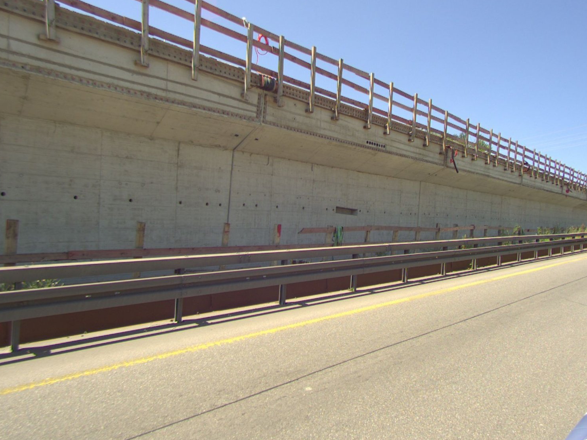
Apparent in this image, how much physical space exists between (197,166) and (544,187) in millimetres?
25638

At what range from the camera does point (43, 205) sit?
754 centimetres

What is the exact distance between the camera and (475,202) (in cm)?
2144

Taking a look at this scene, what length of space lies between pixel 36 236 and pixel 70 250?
153 cm

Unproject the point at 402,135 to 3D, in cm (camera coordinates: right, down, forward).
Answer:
(392, -293, 1425)

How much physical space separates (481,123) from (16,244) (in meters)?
18.6

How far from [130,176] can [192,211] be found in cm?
171

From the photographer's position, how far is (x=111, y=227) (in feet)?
27.7

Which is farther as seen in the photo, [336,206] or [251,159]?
[336,206]

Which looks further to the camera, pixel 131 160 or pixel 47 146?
pixel 131 160

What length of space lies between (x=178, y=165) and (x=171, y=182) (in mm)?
450

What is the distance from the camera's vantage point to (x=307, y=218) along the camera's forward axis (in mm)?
12582

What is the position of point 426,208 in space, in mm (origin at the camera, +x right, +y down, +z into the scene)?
(5904, -513, 17704)

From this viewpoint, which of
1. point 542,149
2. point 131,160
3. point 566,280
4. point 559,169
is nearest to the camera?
point 131,160

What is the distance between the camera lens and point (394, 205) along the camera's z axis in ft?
52.4

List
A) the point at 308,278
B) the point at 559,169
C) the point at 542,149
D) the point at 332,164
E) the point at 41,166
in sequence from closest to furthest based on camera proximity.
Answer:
the point at 308,278
the point at 41,166
the point at 332,164
the point at 542,149
the point at 559,169

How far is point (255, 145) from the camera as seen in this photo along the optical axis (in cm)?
1066

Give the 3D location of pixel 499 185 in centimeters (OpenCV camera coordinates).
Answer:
(1134, -187, 2204)

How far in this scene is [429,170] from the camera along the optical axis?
16567 mm

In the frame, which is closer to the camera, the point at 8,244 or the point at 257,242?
the point at 8,244

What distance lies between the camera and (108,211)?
839 cm

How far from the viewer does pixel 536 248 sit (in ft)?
49.7

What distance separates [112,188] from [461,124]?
14.5 m
